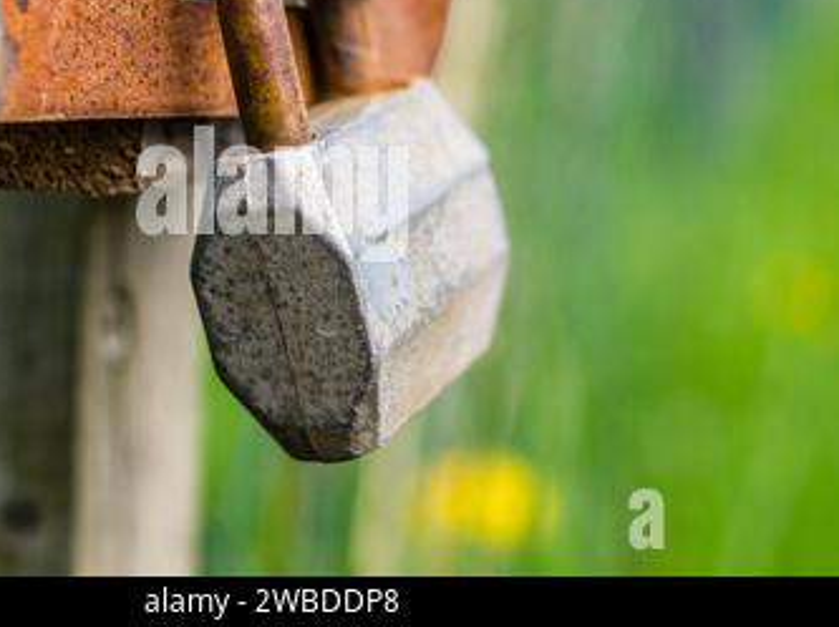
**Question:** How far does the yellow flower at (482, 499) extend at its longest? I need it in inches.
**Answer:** It's about 1.6 in long.

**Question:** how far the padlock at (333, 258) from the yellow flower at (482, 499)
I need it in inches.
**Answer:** It's about 17.6 in.

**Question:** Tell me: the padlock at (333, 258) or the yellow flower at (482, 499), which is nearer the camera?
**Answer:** That's the padlock.

